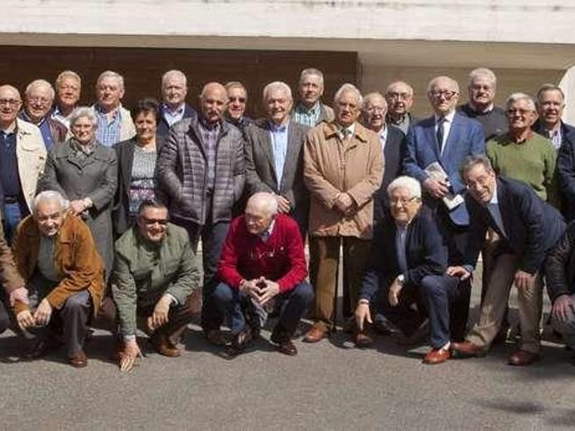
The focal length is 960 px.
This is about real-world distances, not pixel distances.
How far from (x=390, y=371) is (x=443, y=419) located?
901 millimetres

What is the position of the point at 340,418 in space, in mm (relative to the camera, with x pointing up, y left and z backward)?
(-1079, -280, -5124)

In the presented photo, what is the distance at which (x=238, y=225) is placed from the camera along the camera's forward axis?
20.9 ft

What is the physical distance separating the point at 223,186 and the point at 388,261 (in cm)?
125

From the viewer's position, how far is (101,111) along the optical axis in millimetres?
7182

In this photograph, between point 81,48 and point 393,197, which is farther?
point 81,48

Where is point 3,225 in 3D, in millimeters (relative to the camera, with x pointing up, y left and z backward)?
(-73, 1985, -6697)

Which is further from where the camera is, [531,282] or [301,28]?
[301,28]

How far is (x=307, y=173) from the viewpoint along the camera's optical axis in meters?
6.71

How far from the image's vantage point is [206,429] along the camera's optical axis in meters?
4.91

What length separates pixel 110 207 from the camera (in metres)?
6.65

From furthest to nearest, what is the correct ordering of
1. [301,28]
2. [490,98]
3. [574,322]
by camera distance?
[301,28] > [490,98] > [574,322]

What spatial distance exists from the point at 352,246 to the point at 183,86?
1737 millimetres

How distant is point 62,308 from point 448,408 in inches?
94.5

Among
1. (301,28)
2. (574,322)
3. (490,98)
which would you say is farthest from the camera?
(301,28)

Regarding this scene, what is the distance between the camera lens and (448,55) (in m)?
11.8

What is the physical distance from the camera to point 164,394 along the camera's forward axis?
5.45 meters

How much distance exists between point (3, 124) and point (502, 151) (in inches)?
137

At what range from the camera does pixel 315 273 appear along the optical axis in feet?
22.7

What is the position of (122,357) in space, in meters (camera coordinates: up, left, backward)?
(-0.88, 1.03, -5.97)

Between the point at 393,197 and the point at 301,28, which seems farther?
the point at 301,28

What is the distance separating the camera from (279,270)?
642cm

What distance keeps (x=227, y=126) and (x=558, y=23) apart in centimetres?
528
